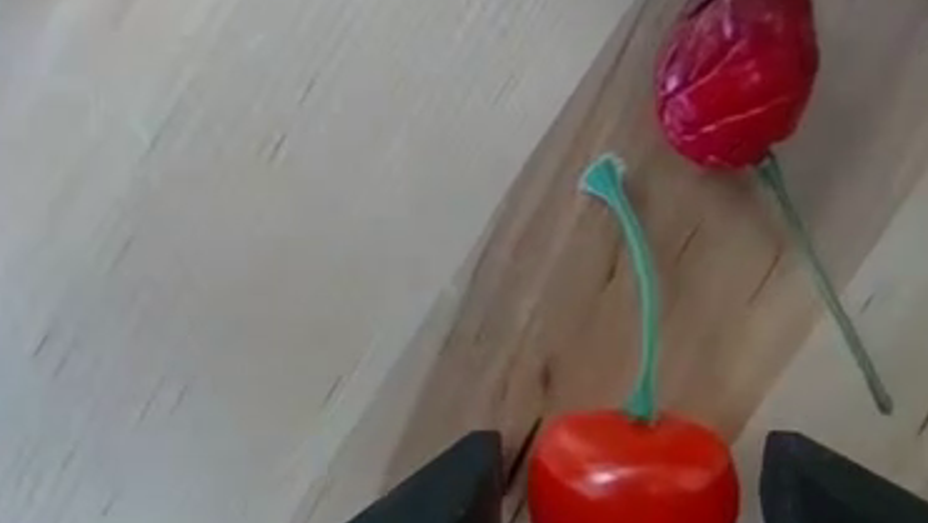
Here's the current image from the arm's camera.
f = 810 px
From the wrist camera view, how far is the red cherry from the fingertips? approximately 0.5 in
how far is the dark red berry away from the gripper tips approximately 2.1 in
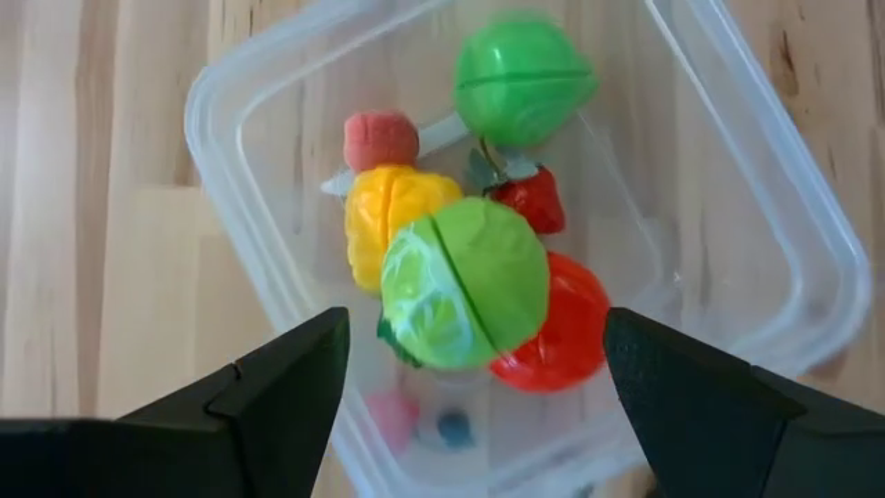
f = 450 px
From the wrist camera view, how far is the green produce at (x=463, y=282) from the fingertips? approximately 0.6 in
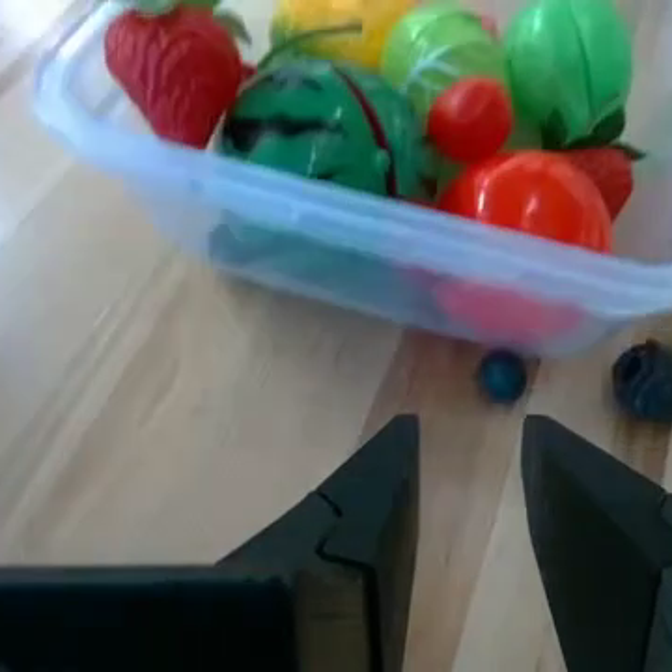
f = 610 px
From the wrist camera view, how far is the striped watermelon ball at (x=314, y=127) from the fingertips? approximately 3.5 in
